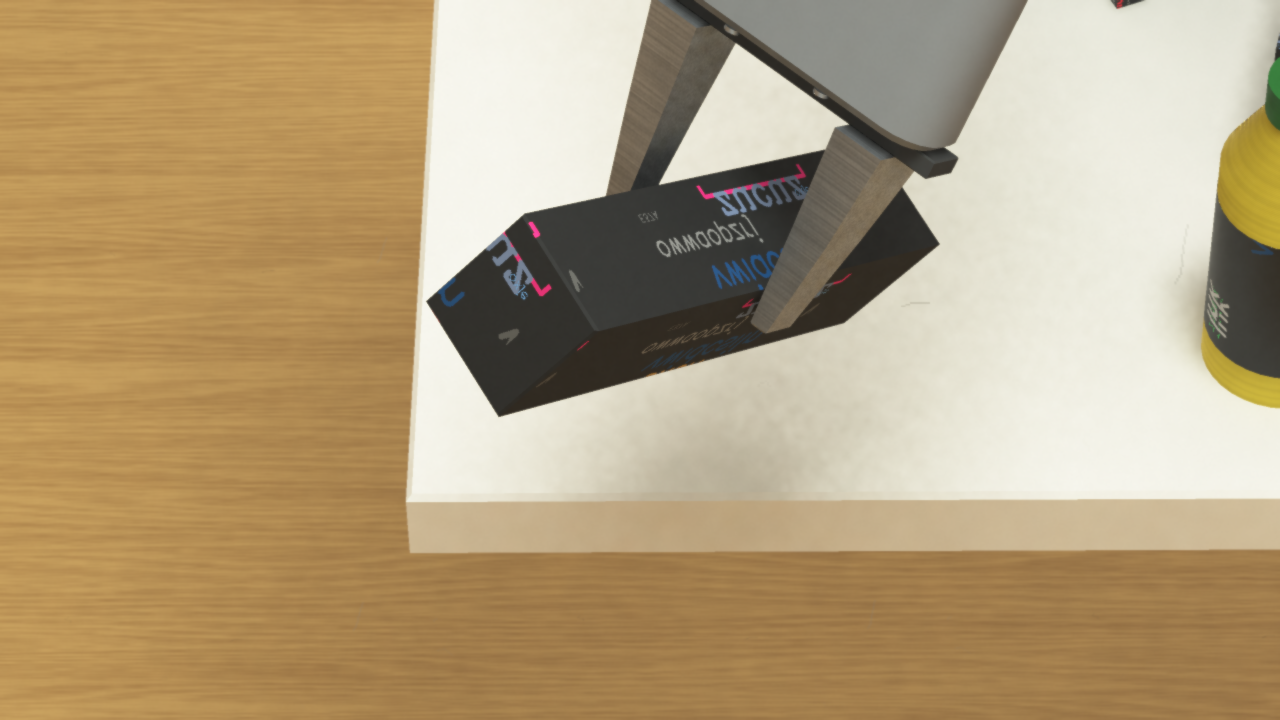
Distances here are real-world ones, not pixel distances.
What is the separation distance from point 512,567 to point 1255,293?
1.224 metres

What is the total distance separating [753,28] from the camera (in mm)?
1338

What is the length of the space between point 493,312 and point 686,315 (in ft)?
0.194

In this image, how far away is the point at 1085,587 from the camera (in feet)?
8.944

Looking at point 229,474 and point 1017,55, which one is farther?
point 229,474

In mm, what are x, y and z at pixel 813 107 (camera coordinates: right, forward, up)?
(63, 1699, 91)

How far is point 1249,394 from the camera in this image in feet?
5.233

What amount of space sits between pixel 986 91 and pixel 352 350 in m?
1.202

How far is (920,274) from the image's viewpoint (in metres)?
1.641

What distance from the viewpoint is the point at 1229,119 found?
1.692 metres

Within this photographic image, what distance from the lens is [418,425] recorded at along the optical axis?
1596 millimetres

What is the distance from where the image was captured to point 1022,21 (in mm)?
1729

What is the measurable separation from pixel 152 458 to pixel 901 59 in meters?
1.544

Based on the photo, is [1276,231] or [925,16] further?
[1276,231]

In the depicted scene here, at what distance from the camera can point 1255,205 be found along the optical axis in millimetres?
1535

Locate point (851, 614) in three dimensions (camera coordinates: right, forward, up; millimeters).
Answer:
(122, 2715, -147)

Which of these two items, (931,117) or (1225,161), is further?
(1225,161)
